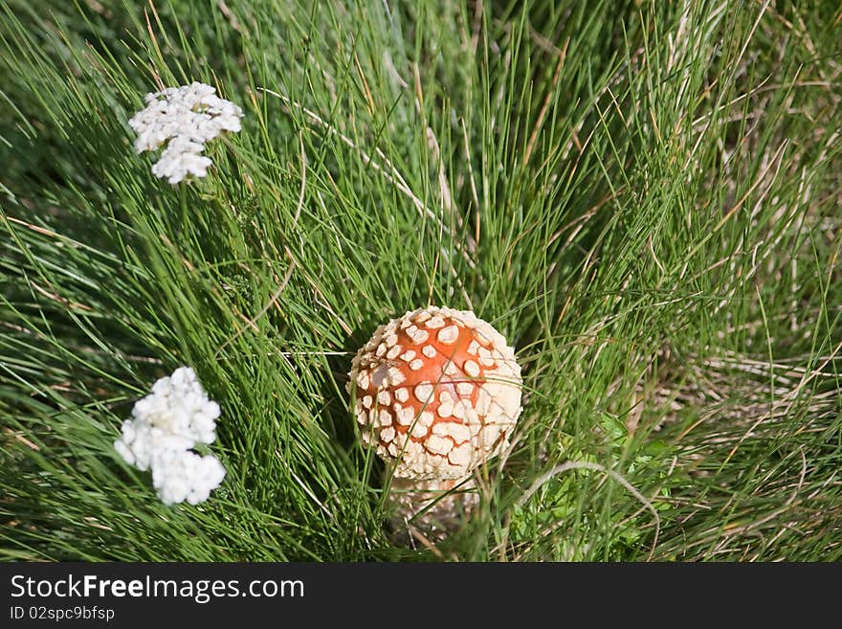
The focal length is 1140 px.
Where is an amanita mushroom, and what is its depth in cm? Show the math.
Location: (435, 396)
Opposite edges: (422, 507), (447, 308)
Span in pixels = sqrt((447 - 422)^2 + (507 - 308)^2) = 201 px
Actual span: about 7.8 cm
Depth = focal length * actual span / span in pixels = 1140 * 7.8 / 201 = 44.2 cm
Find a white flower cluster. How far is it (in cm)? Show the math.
Location: (174, 438)
Opposite edges: (166, 376), (181, 502)
Span in pixels = sqrt((181 - 166)^2 + (502 - 376)^2) = 127 px
Actual span: about 4.3 cm
Depth = focal length * actual span / span in pixels = 1140 * 4.3 / 127 = 38.6 cm
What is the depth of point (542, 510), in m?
0.488
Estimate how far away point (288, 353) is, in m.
0.469
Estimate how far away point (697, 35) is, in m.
0.511
